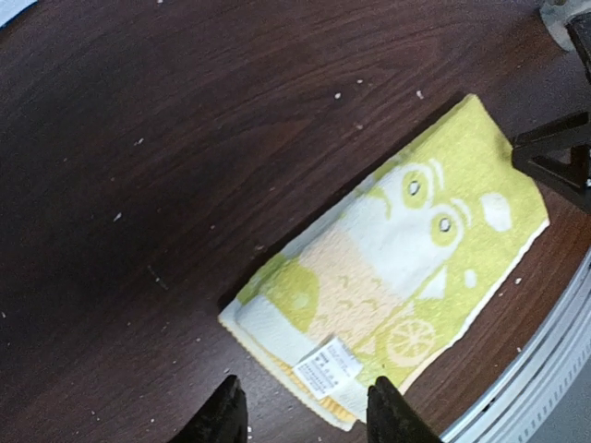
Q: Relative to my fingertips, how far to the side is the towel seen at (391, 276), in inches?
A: Right: 2.0 in
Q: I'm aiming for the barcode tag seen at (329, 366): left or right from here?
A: Right
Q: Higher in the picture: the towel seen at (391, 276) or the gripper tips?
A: The towel seen at (391, 276)
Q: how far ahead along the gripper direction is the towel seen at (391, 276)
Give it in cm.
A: Around 9.5 cm
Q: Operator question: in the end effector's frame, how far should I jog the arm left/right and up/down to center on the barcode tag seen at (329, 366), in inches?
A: Right: 0.5 in, down: 2.3 in
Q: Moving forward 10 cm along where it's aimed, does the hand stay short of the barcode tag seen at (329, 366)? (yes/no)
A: No
